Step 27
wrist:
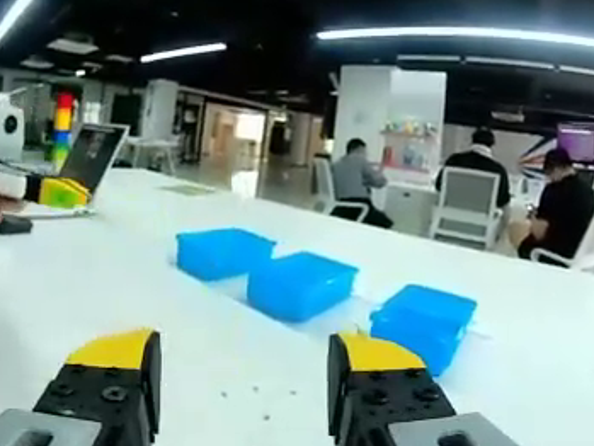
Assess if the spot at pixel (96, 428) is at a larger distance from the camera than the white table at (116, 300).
no
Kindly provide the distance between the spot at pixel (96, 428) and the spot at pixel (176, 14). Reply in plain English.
The distance is about 15.9 ft.
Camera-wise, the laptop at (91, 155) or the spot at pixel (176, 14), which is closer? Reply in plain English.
Looks like the laptop at (91, 155).
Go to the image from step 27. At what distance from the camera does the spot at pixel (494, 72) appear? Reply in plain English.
It's about 14.7 ft away.
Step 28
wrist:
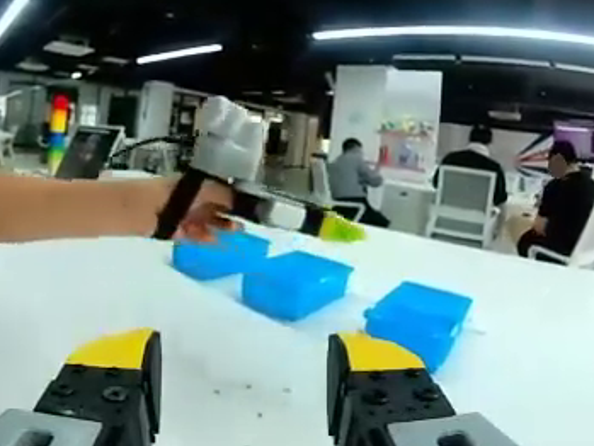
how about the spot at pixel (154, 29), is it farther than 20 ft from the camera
no
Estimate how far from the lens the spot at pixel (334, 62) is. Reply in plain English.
Estimated at 15.1 ft.
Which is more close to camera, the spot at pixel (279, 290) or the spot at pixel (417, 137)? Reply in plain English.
The spot at pixel (279, 290) is closest.
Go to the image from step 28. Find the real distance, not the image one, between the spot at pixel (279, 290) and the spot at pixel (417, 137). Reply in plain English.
It comes to 12.7 ft.
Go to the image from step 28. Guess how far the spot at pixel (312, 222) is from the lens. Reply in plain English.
It's roughly 1.2 ft from the lens.
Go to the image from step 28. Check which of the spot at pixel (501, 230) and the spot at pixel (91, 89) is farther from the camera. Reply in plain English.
The more distant is the spot at pixel (91, 89).
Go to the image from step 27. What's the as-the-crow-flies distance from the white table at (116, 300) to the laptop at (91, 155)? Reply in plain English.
My estimate is 2.1 ft.
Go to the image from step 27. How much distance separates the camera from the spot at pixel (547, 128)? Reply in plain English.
It's roughly 14.3 ft from the lens.
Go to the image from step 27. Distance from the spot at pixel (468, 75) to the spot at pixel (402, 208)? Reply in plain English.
About 9.5 ft apart.
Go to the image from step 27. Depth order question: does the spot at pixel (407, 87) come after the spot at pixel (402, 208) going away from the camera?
yes
